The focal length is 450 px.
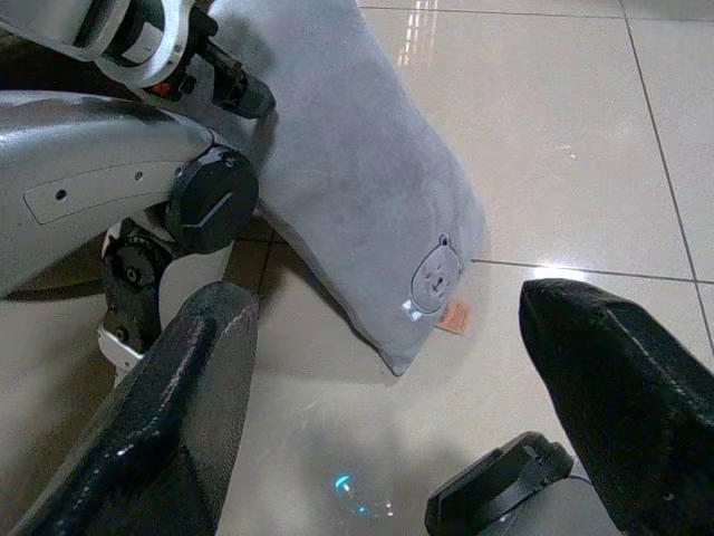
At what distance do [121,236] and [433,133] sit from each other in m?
0.313

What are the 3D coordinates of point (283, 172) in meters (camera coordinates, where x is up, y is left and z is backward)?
(0.078, 0.062, -0.378)

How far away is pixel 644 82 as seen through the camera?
71.7 cm

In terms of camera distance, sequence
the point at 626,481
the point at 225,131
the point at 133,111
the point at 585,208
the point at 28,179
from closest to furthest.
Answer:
the point at 626,481, the point at 28,179, the point at 133,111, the point at 225,131, the point at 585,208

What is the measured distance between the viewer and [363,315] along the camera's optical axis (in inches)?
19.10

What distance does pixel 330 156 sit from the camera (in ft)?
1.276

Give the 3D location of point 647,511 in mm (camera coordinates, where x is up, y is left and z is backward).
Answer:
(-36, -42, -66)

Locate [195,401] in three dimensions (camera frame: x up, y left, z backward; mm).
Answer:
(-19, 23, -65)

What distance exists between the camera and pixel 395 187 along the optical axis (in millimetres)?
433

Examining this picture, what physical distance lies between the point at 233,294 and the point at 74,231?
0.212 metres

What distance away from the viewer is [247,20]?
0.319 m

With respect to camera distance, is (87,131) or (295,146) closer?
(87,131)

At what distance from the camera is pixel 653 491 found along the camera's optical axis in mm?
64

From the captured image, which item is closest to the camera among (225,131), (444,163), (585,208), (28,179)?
(28,179)

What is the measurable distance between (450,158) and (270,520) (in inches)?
16.71

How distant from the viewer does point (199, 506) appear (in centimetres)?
6.7

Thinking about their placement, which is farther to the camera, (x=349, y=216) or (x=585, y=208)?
(x=585, y=208)

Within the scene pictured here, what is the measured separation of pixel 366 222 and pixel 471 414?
0.791ft

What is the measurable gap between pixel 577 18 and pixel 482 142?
0.340 m

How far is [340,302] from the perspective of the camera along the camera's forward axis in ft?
1.570

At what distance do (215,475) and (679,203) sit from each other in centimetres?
71.9

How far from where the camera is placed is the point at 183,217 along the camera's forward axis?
31.4 cm

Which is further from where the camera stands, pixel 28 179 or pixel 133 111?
pixel 133 111
